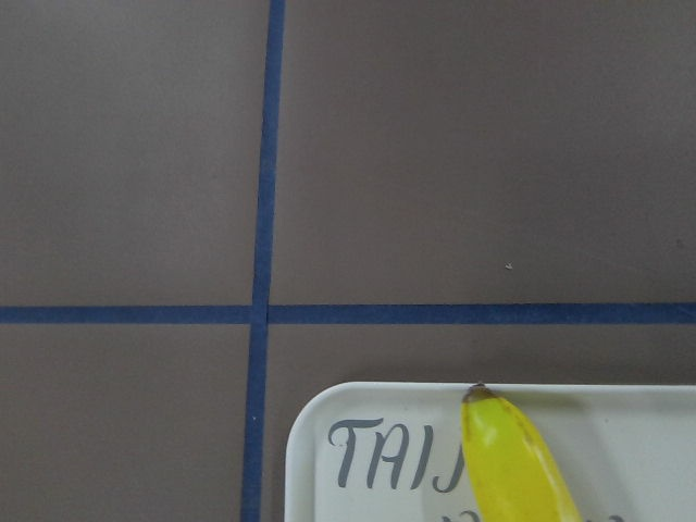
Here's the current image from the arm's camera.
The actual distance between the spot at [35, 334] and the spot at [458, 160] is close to 26 centimeters.
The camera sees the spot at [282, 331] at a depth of 26 centimeters.
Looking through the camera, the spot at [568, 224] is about 25 centimeters away.
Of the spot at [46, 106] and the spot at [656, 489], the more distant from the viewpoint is the spot at [46, 106].
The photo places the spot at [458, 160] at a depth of 27 centimeters.
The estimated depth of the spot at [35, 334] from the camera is 29 centimeters.
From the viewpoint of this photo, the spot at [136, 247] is 29 centimeters away.
